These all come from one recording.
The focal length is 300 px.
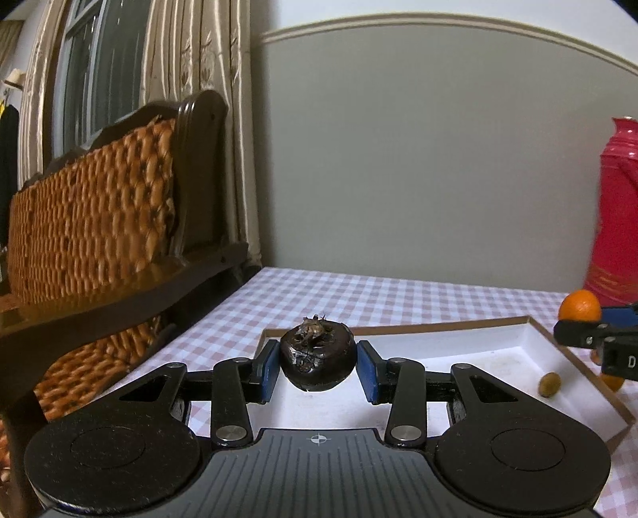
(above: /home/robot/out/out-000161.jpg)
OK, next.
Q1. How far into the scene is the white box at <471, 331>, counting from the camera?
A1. 31.1 centimeters

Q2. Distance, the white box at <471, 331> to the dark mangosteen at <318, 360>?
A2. 25.4 centimeters

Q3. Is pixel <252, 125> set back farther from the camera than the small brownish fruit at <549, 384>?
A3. yes

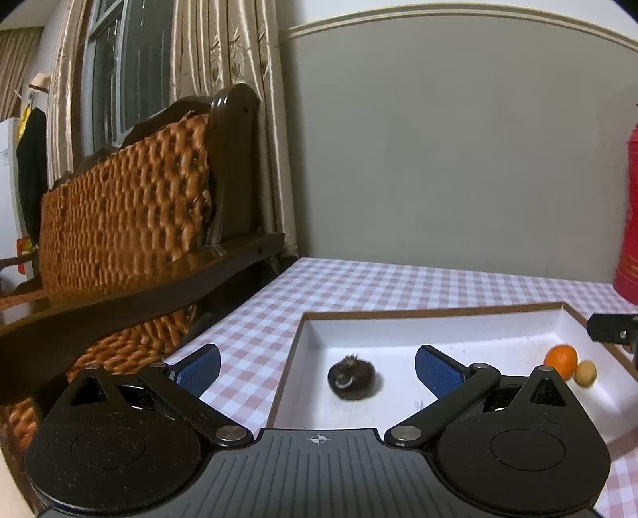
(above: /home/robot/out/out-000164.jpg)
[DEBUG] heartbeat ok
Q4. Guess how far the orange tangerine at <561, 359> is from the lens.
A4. 21.2 centimeters

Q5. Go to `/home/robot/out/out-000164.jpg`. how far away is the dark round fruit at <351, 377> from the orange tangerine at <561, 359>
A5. 21.5 centimeters

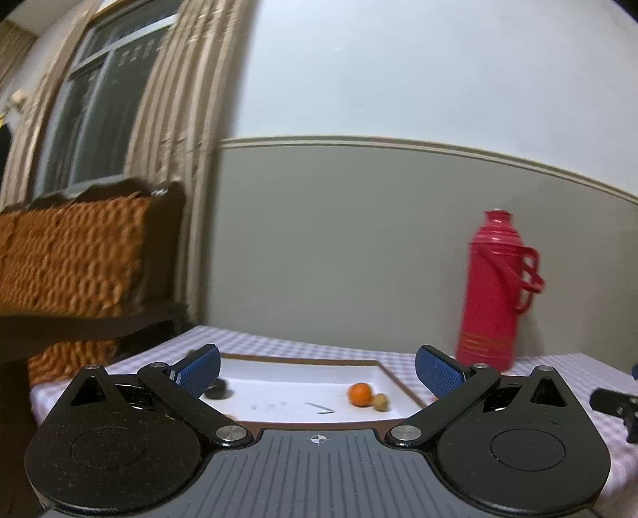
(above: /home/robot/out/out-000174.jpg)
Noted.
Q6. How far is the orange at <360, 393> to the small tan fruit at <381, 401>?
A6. 3.4 centimeters

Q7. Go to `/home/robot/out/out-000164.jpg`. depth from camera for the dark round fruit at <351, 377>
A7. 24.7 centimeters

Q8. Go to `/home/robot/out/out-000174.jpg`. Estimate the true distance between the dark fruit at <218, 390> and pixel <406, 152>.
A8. 72.9 centimeters

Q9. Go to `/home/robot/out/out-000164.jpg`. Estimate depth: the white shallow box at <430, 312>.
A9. 30.4 centimeters

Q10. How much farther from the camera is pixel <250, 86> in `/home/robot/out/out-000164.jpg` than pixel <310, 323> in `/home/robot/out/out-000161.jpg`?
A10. 41.6 centimeters

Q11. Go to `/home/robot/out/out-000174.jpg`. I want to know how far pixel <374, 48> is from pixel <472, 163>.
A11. 51.9 centimeters

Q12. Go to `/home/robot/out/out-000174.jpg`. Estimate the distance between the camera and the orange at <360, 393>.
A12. 41.6 centimeters

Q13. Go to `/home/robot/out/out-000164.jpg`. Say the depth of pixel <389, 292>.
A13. 46.6 centimeters

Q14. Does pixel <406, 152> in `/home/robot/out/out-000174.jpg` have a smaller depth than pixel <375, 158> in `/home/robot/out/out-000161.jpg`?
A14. no

